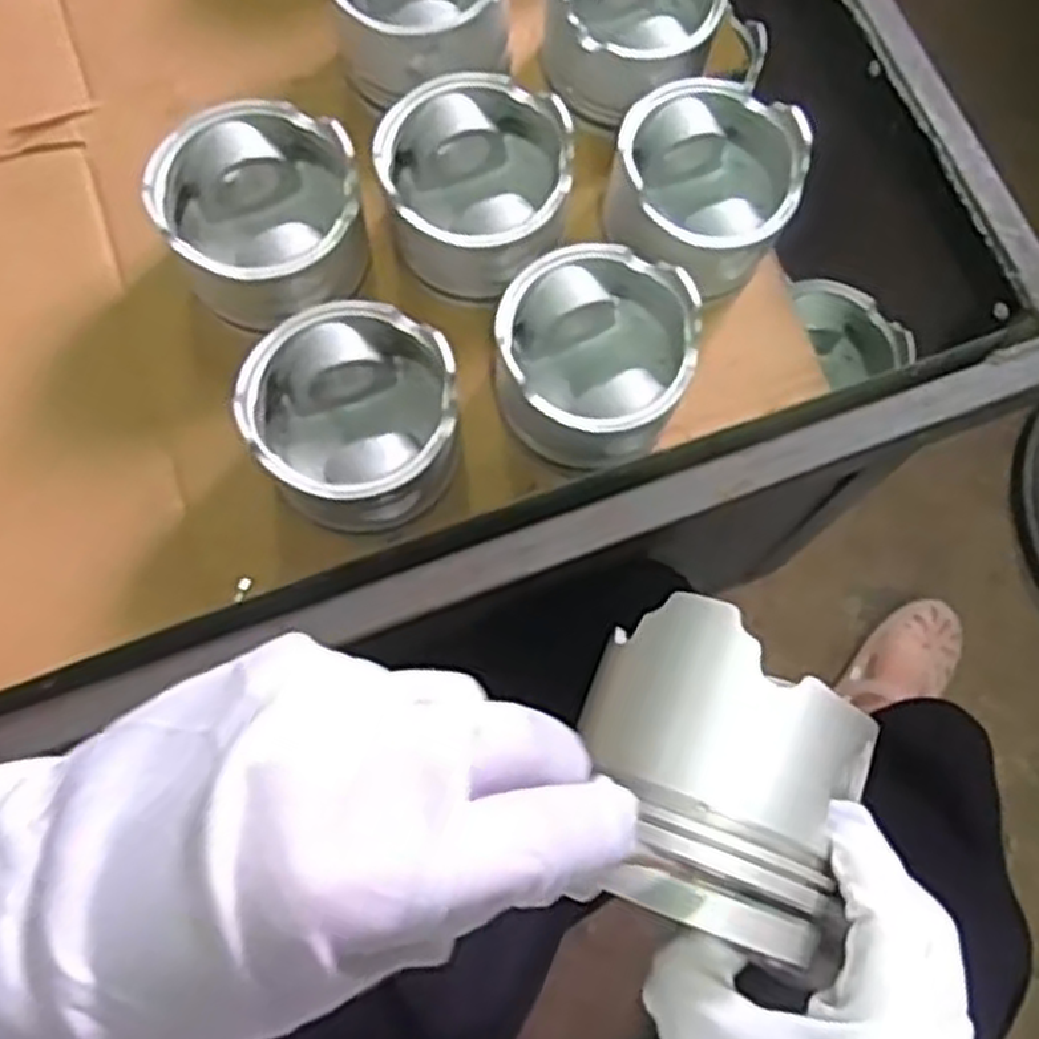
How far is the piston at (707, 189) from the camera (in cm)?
54.5
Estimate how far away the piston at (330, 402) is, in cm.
48.6
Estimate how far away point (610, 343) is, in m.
0.47
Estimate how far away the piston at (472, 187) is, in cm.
52.1
